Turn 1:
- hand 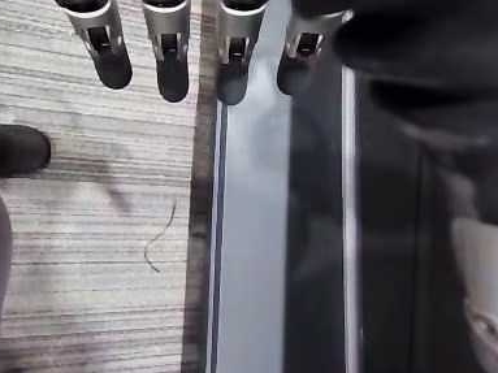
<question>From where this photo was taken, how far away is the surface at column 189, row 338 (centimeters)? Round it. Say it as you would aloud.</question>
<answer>Sixty-two centimetres.</answer>
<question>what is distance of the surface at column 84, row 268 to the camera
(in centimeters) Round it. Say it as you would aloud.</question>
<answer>Fifty-six centimetres.</answer>
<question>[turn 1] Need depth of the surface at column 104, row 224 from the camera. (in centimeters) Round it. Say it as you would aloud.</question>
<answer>Fifty-seven centimetres.</answer>
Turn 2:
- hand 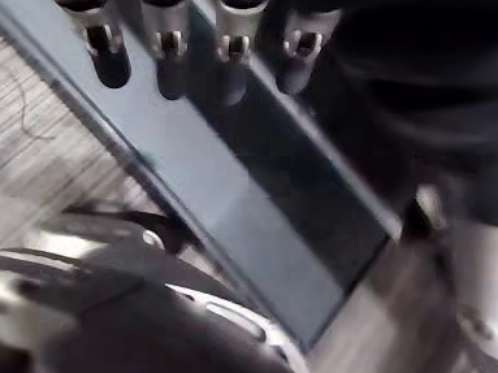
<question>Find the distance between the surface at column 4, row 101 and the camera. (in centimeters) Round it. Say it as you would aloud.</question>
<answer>Fifty-four centimetres.</answer>
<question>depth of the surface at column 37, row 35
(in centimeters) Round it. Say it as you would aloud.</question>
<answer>Forty-four centimetres.</answer>
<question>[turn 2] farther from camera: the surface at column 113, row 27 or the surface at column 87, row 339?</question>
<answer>The surface at column 87, row 339.</answer>
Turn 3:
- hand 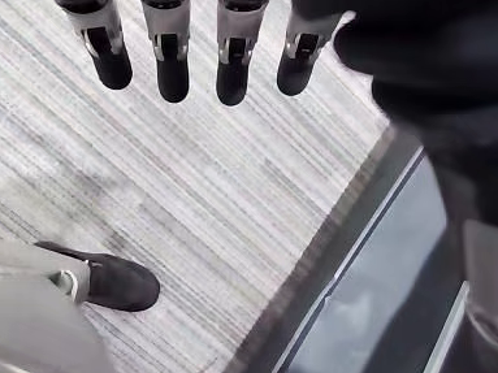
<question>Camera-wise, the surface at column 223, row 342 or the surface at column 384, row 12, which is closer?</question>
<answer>The surface at column 384, row 12.</answer>
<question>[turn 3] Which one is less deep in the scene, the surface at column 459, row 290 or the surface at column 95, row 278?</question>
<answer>The surface at column 95, row 278.</answer>
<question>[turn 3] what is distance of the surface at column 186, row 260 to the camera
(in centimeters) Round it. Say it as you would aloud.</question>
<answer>Fifty-nine centimetres.</answer>
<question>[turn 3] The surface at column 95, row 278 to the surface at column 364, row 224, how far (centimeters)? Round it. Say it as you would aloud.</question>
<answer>Thirty-seven centimetres.</answer>
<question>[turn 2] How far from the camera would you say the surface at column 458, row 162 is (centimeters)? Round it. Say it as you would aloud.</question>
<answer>Ten centimetres.</answer>
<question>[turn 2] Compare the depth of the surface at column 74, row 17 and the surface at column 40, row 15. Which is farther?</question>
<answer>The surface at column 40, row 15.</answer>
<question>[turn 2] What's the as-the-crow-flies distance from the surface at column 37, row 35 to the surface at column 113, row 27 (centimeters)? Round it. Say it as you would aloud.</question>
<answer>Forty-one centimetres.</answer>
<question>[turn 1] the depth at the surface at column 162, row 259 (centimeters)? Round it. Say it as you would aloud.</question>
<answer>Sixty-one centimetres.</answer>
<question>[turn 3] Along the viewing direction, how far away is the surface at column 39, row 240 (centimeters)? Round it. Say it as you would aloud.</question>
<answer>Fifty-two centimetres.</answer>
